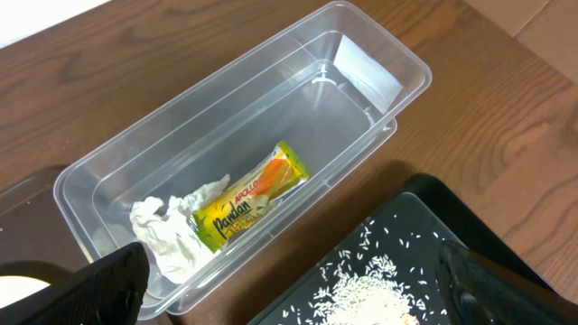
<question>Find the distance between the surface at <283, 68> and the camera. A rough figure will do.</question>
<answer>~33 cm</answer>
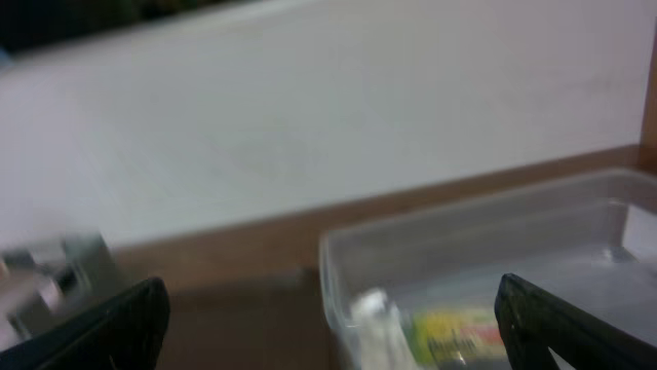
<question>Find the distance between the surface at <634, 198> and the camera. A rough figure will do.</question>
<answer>~32 cm</answer>
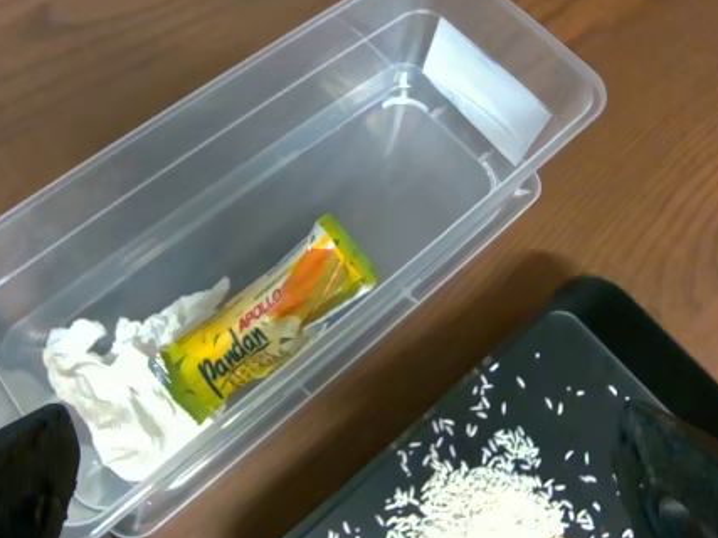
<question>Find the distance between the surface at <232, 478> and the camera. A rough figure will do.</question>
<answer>~29 cm</answer>
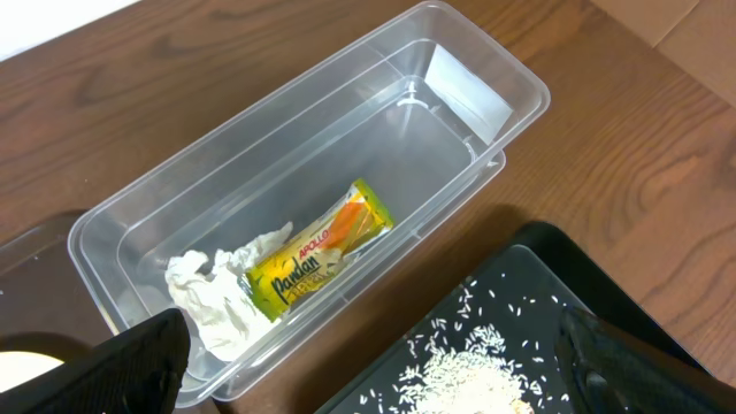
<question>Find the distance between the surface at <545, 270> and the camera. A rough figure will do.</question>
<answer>~32 cm</answer>
